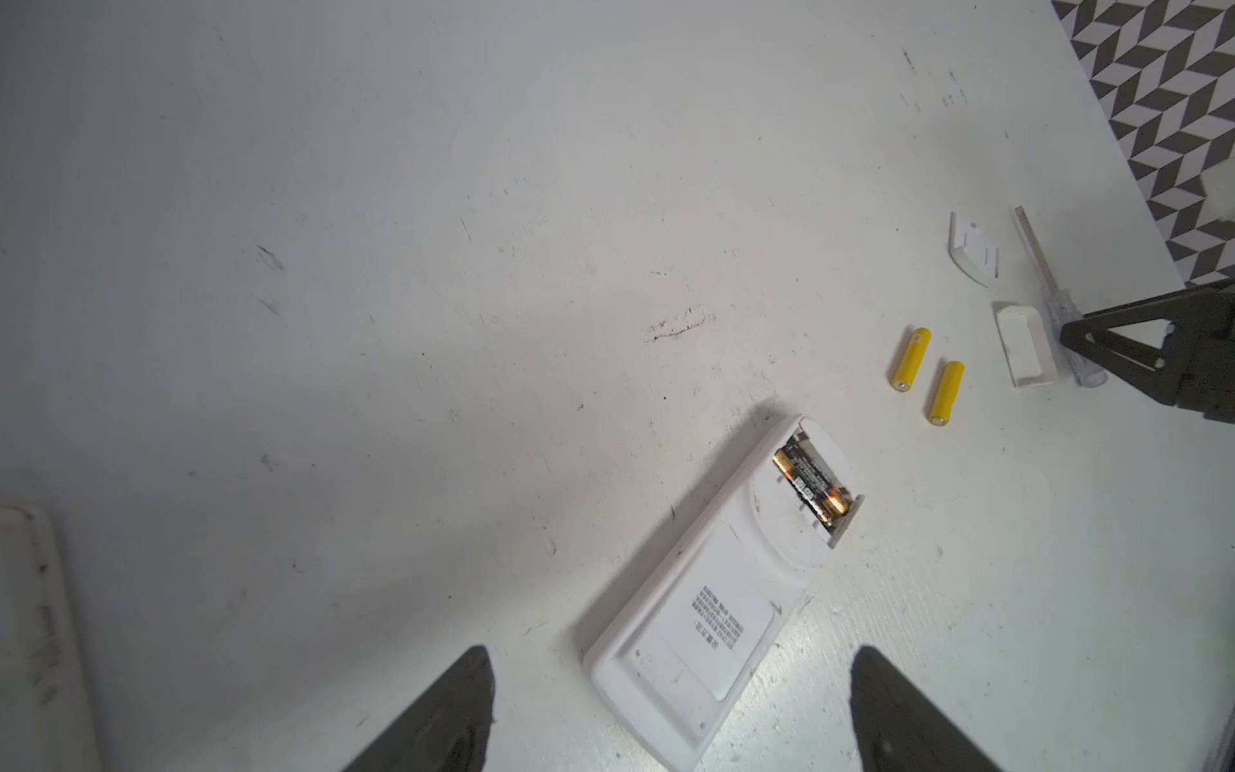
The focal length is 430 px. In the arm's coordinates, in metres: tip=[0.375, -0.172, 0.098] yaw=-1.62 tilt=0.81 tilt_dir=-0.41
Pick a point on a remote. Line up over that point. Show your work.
Remote: at (702, 602)
Where the gripper would land: (586, 623)
Offset right in the image ≈ 0.043 m
Offset up in the image ≈ 0.007 m
Image right, in the arm's axes = (cos(yaw), sin(yaw)) = (cos(-1.62), sin(-1.62)) = (-0.049, -0.999)
Image up, in the arm's axes = (-sin(yaw), cos(yaw)) = (0.999, -0.049)
Move = offset right × image right + offset up × image up = 0.043 × (-0.049, -0.999) + 0.007 × (0.999, -0.049) = (0.005, -0.043) m
Target = tip + move = (0.375, -0.172) + (0.005, -0.043) = (0.380, -0.215) m
Distance to move = √(0.005² + (-0.043)²) = 0.043 m
Lined up before the move (within 0.02 m)? 0.043 ≥ 0.02, so no
